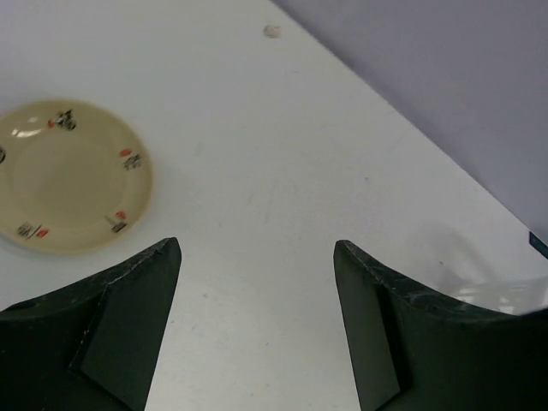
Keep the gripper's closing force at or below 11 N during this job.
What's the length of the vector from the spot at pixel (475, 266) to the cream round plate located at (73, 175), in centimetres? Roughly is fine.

66

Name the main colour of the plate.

Cream or pale beige.

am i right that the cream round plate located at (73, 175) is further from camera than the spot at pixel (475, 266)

No.

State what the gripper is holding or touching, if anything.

The gripper's jaws are open and it does not appear to be holding anything.

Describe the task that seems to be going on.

The gripper is above a table with a plate on it, perhaps to move tableware, but the exact task isn't clear.

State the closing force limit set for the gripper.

The closing force limit is 11 N.

